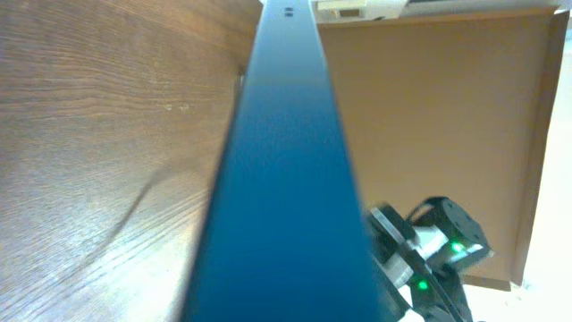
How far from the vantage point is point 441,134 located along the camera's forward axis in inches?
35.45

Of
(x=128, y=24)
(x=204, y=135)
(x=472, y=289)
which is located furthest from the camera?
(x=472, y=289)

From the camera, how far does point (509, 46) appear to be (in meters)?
0.827

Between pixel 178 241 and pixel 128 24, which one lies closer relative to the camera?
pixel 128 24

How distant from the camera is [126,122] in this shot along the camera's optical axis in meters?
0.318

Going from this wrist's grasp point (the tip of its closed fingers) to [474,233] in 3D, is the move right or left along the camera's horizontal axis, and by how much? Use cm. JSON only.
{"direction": "right", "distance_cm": 19.9}

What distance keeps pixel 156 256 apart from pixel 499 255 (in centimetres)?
102.4

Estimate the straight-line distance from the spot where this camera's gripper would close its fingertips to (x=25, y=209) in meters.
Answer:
0.239

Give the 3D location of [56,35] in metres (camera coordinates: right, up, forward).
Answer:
(-0.192, 0.105, 0.239)

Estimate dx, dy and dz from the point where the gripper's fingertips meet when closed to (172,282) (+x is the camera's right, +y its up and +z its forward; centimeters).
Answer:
(-16.2, -13.9, 31.9)

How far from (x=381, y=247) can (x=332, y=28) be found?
0.849 meters

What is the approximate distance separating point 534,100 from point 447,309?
82.2cm

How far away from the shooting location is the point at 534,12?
80.4 cm

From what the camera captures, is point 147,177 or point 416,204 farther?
point 416,204

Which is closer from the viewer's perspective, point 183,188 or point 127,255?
point 127,255

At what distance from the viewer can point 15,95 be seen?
0.213 metres

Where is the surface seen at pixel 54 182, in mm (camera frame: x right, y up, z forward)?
(-197, -18, 244)

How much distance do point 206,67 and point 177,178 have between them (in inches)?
7.61

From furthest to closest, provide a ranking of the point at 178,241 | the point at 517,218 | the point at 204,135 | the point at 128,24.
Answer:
the point at 517,218, the point at 204,135, the point at 178,241, the point at 128,24

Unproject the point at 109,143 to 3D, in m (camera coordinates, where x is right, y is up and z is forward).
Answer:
(-0.182, 0.019, 0.297)

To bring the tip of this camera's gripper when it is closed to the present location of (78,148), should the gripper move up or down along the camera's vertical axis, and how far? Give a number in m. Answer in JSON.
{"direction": "up", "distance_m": 0.045}

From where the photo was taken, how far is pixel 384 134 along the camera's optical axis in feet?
3.084

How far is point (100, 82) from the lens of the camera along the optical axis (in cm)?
28.3

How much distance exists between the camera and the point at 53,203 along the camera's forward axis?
243mm

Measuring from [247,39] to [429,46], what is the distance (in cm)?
57.5

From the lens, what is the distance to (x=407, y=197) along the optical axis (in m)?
0.953

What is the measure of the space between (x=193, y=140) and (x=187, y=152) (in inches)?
0.97
